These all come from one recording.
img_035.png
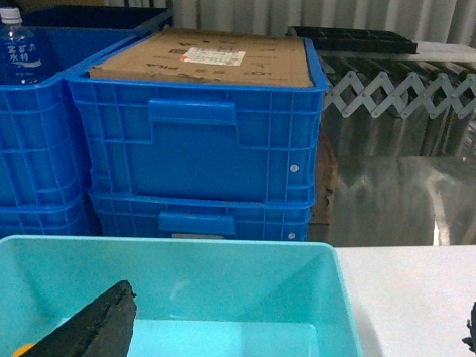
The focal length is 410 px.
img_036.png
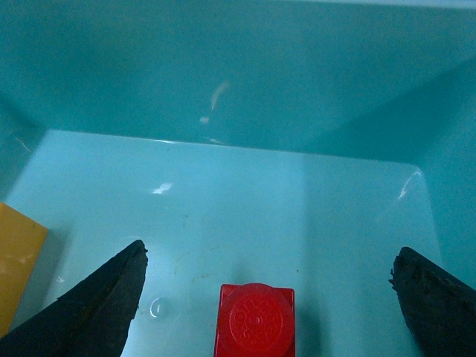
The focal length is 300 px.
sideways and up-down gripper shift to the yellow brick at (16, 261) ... 4.9 in to the left and 1.6 in down.
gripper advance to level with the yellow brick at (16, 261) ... 1.4 in.
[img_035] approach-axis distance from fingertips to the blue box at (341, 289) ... 7.0 in.
